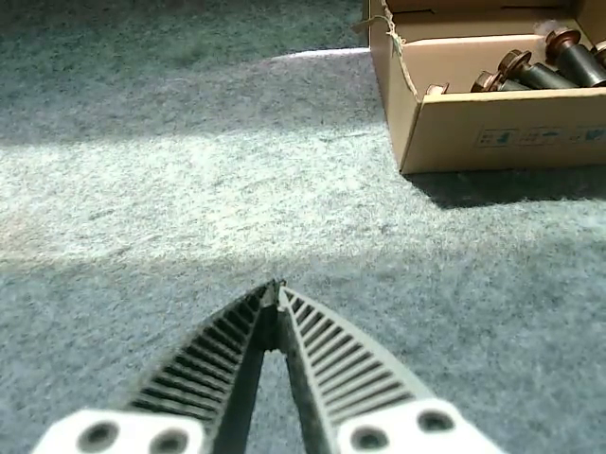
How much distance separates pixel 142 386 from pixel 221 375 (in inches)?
0.59

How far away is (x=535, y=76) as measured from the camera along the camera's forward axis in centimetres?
24.5

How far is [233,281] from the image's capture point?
197mm

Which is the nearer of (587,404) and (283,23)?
(587,404)

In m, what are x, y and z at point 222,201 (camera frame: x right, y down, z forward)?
(-0.042, -0.013, 0.222)

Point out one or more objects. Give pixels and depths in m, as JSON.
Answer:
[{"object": "box", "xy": [492, 132], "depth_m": 0.203}]

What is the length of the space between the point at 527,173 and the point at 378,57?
10.8cm

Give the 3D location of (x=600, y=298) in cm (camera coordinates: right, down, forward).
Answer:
(13.1, 3.2, 18.9)

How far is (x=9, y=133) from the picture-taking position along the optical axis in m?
0.253

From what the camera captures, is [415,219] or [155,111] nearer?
[415,219]

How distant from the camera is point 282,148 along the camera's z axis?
24.1 cm

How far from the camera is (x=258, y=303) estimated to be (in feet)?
0.384

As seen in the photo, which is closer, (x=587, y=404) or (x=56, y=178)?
(x=587, y=404)

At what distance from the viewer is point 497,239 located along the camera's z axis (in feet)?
0.674

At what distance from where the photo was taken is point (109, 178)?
0.761 feet

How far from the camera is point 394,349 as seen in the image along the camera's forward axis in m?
0.179

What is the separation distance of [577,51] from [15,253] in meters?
0.326

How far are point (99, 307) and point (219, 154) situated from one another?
0.329 feet
